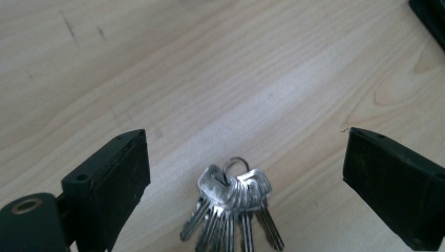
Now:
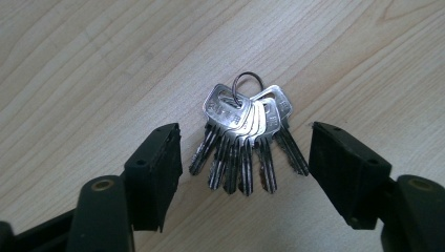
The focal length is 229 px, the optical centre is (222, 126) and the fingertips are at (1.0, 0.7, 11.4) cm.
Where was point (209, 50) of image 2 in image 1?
[208, 135]
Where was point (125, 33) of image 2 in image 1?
[143, 114]
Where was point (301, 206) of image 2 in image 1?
out of view
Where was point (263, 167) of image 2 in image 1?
[244, 239]
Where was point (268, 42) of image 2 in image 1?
[256, 133]
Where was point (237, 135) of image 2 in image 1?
[223, 209]
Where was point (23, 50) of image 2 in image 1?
[60, 120]
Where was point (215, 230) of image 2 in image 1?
out of view
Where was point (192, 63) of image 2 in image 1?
[193, 144]
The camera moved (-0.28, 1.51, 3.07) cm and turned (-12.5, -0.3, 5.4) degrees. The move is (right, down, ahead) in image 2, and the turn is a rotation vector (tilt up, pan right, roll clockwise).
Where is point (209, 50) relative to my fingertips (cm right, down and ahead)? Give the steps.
Same point in image 1: (208, 135)
Lens distortion: small
Corrected for the turn = (208, 135) rotated by (12.5, 0.3, -5.4) degrees = (208, 86)
Shift in y = 86 − 50 = 36 px
Pixels from centre = 86 − 126 = -40 px
Depth = (focal length × move down − pixels from centre × move ahead) / shift = (229 × 1.51 − (-40) × 3.07) / 36 = (345.79 − (-122.8)) / 36 = 468.59 / 36 = 13.0 cm
Right of the camera = (x − centre x) × depth / focal length = (209 − 222) × 13.0 / 229 = -0.7 cm
Down from the camera = (y − centre y) × depth / focal length = (50 − 126) × 13.0 / 229 = -4.3 cm
Offset = (right, down, depth) − fingertips = (-0.7, -4.3, 13.0) − (1.0, 0.7, 11.4) = (-1.7, -5.0, 1.6) cm
Between the fingers? no
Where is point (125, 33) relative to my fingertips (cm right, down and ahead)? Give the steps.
Same point in image 1: (143, 114)
Lens distortion: small
Corrected for the turn = (143, 114) rotated by (12.5, 0.3, -5.4) degrees = (139, 70)
Shift in y = 70 − 33 = 37 px
Pixels from centre = 70 − 126 = -56 px
Depth = (focal length × move down − pixels from centre × move ahead) / shift = (229 × 1.51 − (-56) × 3.07) / 37 = (345.79 − (-171.92)) / 37 = 517.71 / 37 = 14.0 cm
Right of the camera = (x − centre x) × depth / focal length = (125 − 222) × 14.0 / 229 = -5.9 cm
Down from the camera = (y − centre y) × depth / focal length = (33 − 126) × 14.0 / 229 = -5.7 cm
Offset = (right, down, depth) − fingertips = (-5.9, -5.7, 14.0) − (1.0, 0.7, 11.4) = (-6.9, -6.4, 2.6) cm
Between the fingers? no
